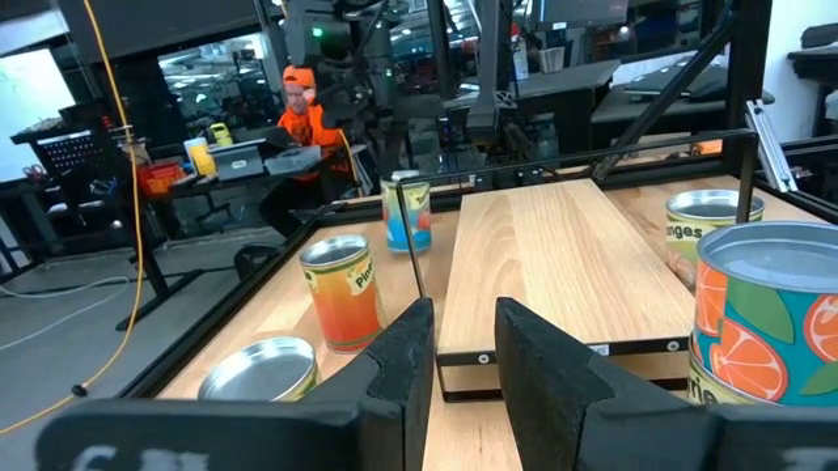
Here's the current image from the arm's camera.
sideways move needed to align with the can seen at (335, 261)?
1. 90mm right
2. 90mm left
2
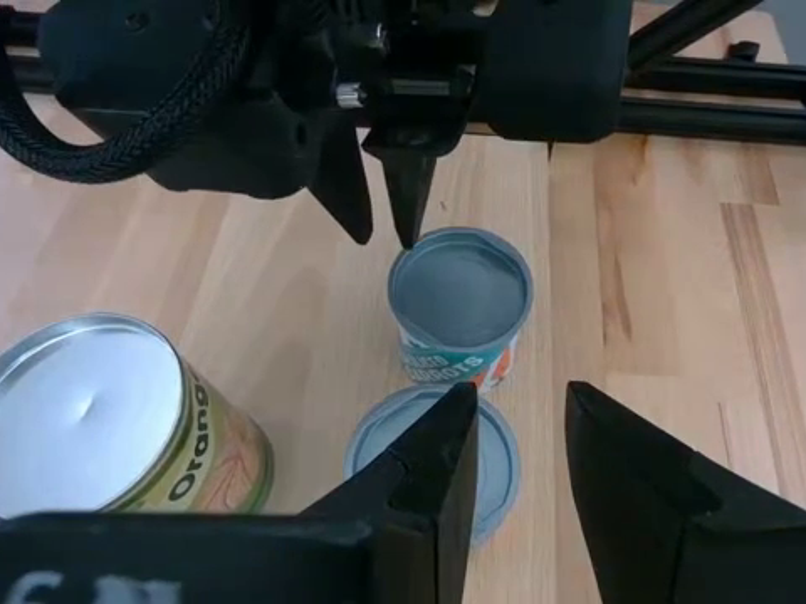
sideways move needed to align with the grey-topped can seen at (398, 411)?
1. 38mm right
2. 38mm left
2
